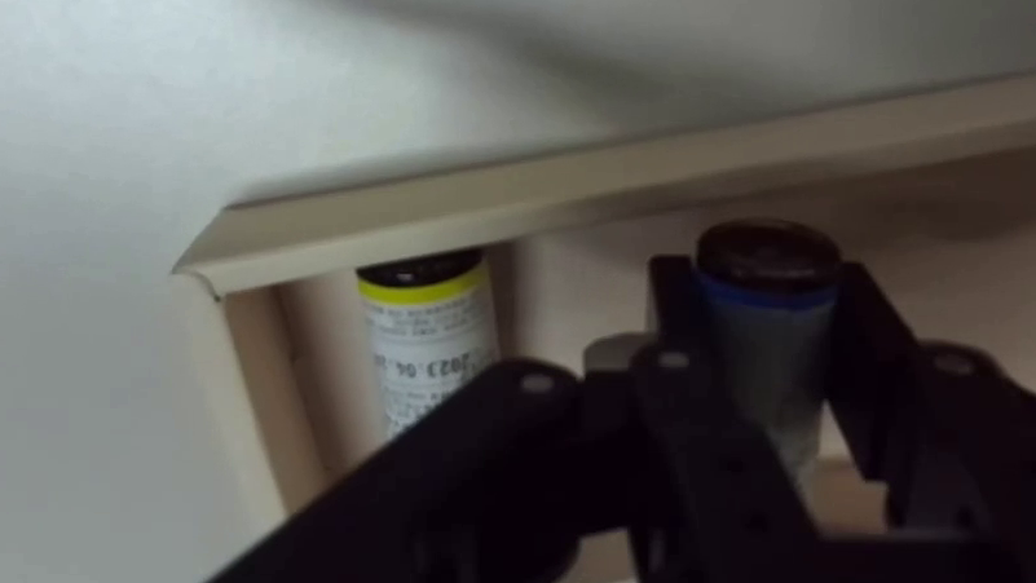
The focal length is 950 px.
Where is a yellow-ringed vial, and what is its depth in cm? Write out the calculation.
Location: (430, 348)
Opposite edges: (371, 352), (495, 326)
Size in pixels = √((495 − 371)² + (352 − 326)²) = 127 px
True size ≈ 2.3 cm
Depth = focal length × true size ÷ size in pixels = 950 × 2.3 ÷ 127 = 17.2 cm
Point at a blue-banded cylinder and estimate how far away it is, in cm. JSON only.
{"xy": [774, 362], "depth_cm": 14.8}
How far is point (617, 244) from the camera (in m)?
0.193
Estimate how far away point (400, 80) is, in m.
0.176
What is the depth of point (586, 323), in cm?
20.0
